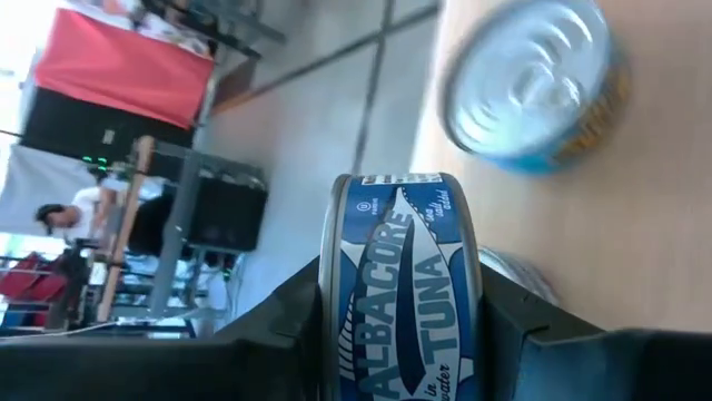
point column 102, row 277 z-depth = 2.4m
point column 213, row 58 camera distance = 4.2m
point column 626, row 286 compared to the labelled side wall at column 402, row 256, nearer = The labelled side wall at column 402, row 256
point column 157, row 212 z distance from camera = 2.6m
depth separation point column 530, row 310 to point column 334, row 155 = 2.0m
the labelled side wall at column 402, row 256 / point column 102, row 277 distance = 3.0m
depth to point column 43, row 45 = 3.4m
